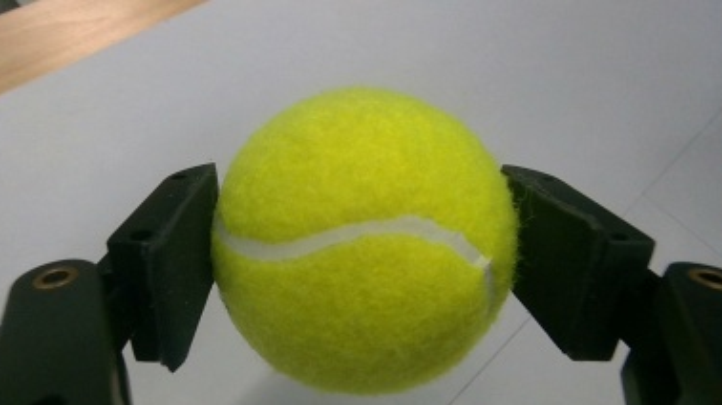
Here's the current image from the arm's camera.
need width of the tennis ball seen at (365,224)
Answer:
0.068 meters
